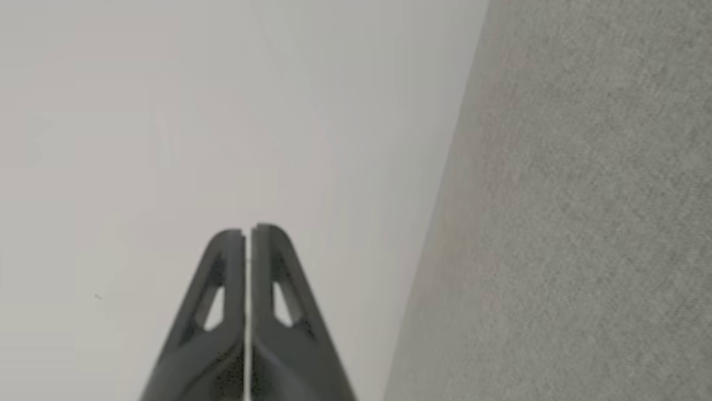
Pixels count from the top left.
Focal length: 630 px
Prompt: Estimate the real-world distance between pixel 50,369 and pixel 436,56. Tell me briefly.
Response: 54.1 cm

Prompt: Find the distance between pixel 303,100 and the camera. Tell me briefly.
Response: 58.2 cm or so.

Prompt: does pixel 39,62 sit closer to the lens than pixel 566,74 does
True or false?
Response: False.

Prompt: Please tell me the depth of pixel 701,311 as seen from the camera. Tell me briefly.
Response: Roughly 20.7 cm from the viewpoint.

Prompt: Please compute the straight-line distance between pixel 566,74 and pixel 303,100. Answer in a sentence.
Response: They're about 33.0 cm apart.

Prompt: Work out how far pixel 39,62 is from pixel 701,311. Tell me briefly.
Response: ~50.7 cm

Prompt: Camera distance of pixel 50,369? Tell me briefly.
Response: 68.2 cm or so.

